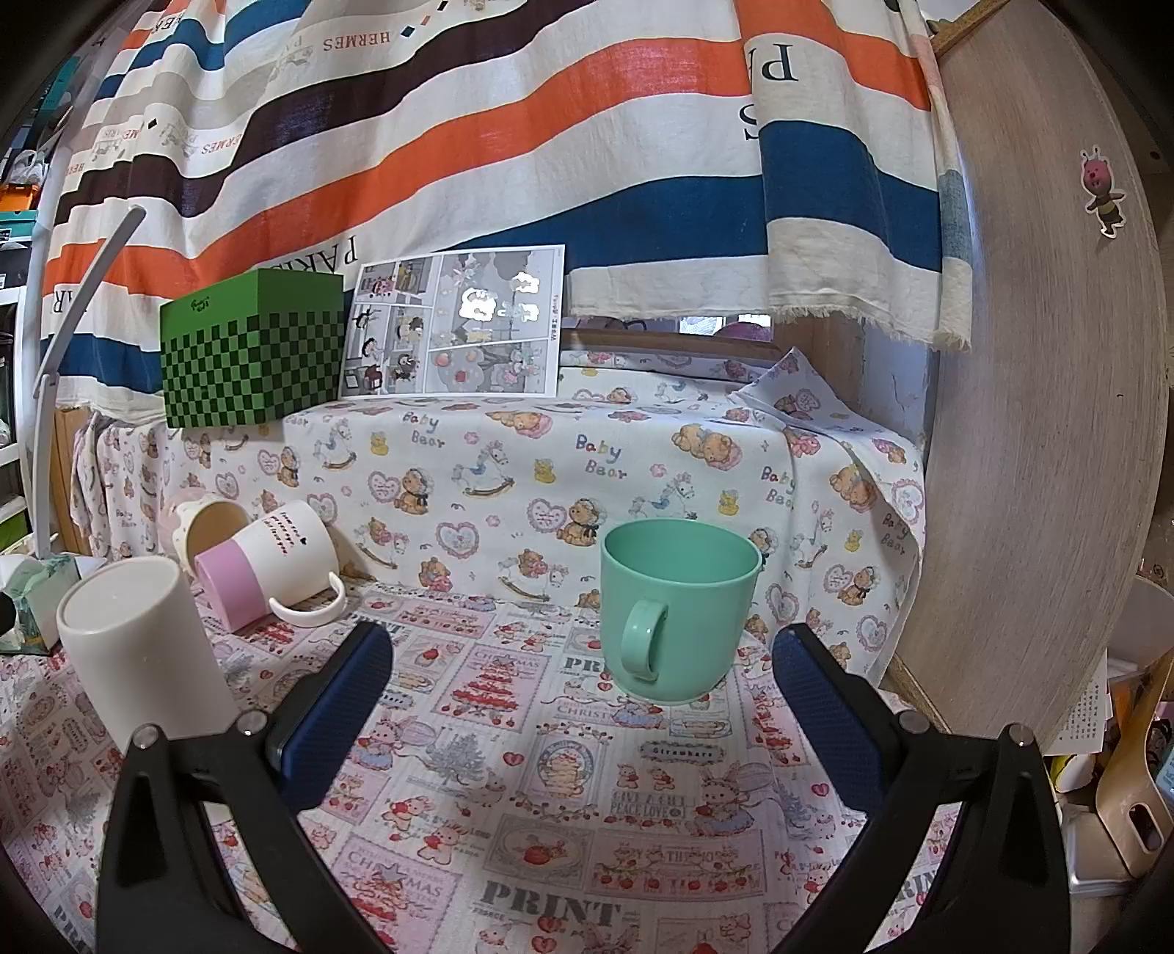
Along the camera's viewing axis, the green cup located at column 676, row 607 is 20.9 centimetres out.
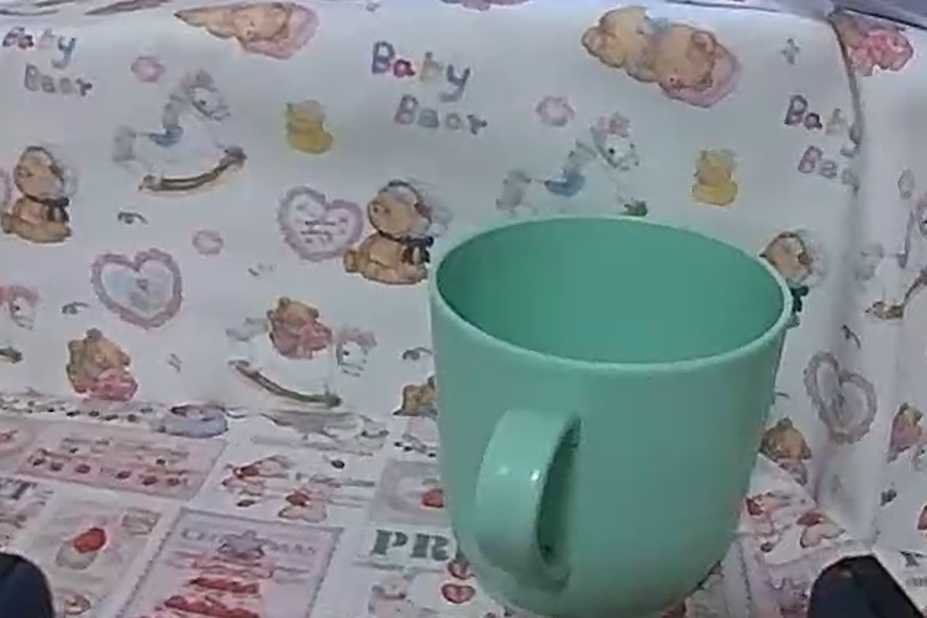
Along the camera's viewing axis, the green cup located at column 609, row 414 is 18.7 centimetres out.
